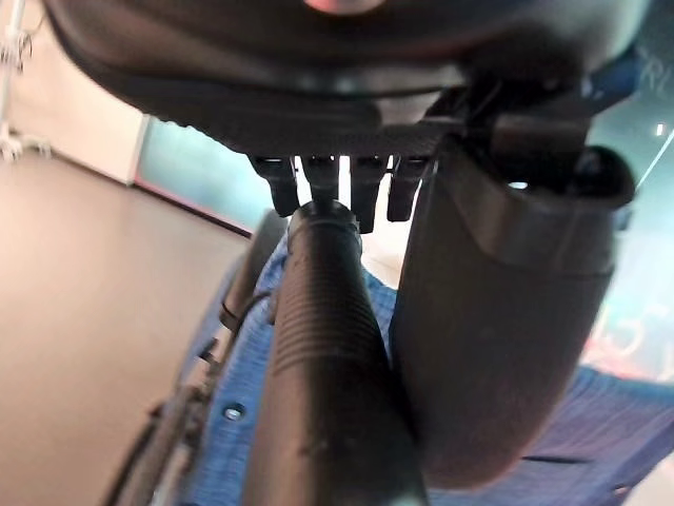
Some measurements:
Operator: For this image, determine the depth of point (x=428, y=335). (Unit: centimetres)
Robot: About 6.4 centimetres from the camera.
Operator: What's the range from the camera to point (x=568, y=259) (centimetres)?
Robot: That's 5.2 centimetres.
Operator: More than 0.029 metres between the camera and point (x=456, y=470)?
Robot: yes
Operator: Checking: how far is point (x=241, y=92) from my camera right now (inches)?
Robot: Looks like 2.4 inches.
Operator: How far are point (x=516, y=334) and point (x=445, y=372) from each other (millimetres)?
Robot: About 15 millimetres.
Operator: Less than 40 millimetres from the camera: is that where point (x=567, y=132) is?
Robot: no
